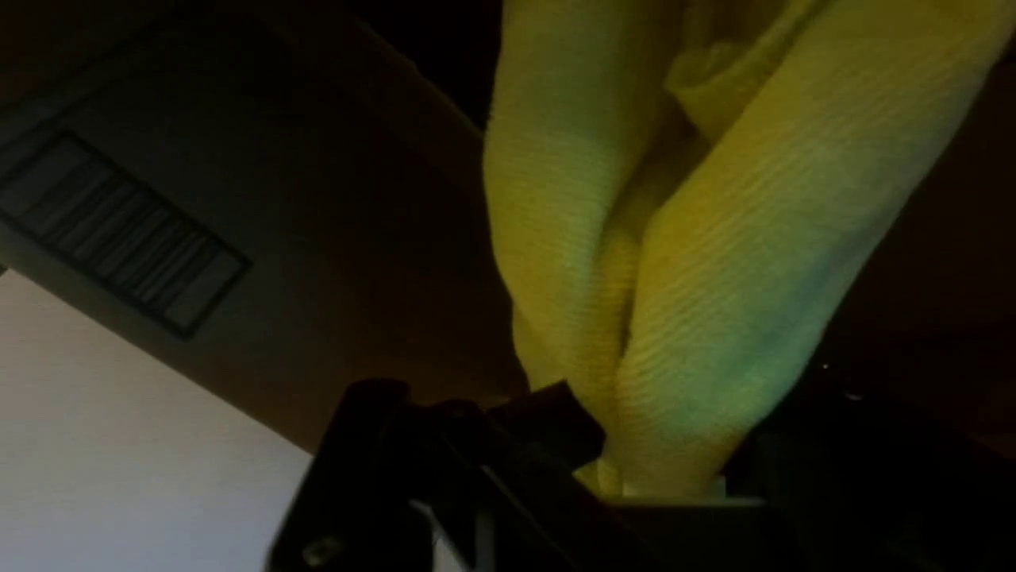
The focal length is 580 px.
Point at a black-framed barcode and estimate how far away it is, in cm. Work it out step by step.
Pixel: (127, 238)
Opposite edges: (81, 273), (141, 182)
Size in the image = √((141 - 81)² + (273 - 182)²) = 109 px
True size ≈ 4.0 cm
Distance from the camera = focal length · true size / size in the image = 580 · 4.0 / 109 = 21.3 cm
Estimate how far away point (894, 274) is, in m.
0.387
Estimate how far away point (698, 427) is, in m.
0.109
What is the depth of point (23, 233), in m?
0.196
